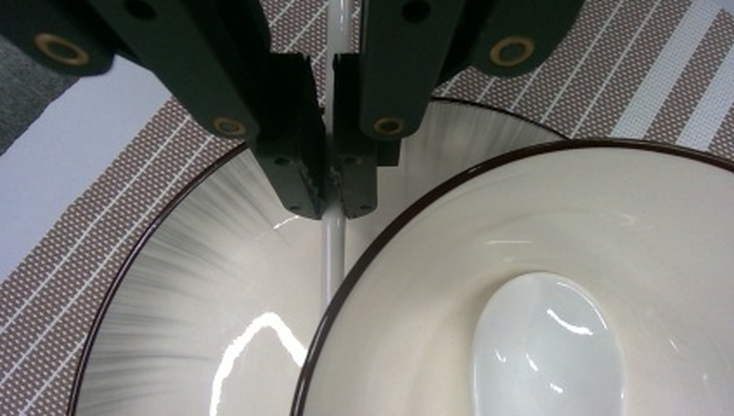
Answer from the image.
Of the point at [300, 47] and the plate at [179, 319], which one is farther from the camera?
the point at [300, 47]
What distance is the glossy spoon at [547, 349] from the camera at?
about 0.117 m
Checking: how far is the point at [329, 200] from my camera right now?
about 0.096 m
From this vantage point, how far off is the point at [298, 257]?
about 0.129 m
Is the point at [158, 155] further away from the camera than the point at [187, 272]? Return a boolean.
true
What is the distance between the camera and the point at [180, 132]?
about 0.147 m
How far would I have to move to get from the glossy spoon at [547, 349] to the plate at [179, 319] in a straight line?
about 0.116 m
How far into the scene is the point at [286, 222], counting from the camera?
about 0.129 m
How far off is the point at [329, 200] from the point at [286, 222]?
about 0.039 m
